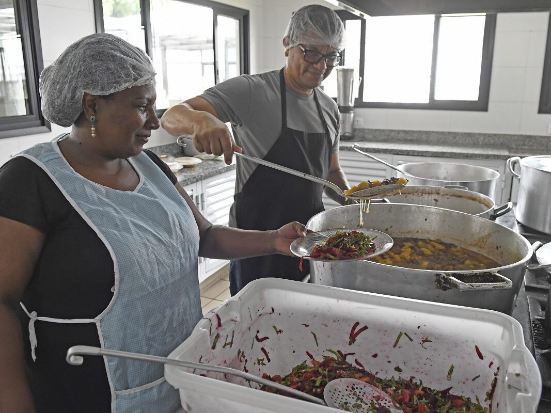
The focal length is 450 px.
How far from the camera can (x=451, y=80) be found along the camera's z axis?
4.37m

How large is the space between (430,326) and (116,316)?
708mm

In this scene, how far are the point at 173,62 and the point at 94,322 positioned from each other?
3223mm

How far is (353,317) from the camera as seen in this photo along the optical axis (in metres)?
1.06

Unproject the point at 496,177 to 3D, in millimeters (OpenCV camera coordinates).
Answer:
(1091, -144, 2178)

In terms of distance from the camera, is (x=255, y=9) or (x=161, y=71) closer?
(x=161, y=71)

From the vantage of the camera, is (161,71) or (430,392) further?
(161,71)

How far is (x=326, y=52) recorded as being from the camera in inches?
74.4

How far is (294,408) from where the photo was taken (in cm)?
70

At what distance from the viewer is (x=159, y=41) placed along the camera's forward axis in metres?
3.65

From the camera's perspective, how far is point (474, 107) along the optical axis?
14.1ft

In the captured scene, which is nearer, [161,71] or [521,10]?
[521,10]

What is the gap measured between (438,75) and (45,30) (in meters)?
3.44

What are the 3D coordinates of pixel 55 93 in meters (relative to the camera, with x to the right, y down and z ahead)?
(-0.51, -0.26, 1.05)

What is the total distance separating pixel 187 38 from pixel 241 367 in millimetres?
3464

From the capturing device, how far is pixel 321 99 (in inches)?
83.4

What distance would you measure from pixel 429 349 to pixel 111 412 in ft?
2.51

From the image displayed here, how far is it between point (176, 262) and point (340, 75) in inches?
135

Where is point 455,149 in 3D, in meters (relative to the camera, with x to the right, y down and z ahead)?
(1.64, -0.52, 4.03)

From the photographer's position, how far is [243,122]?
1.91 m

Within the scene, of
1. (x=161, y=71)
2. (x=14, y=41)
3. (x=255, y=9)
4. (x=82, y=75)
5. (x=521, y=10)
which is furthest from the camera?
(x=255, y=9)

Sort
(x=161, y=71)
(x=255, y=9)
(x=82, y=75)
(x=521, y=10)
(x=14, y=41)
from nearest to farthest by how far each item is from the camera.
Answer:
(x=82, y=75), (x=521, y=10), (x=14, y=41), (x=161, y=71), (x=255, y=9)

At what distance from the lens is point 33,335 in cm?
104
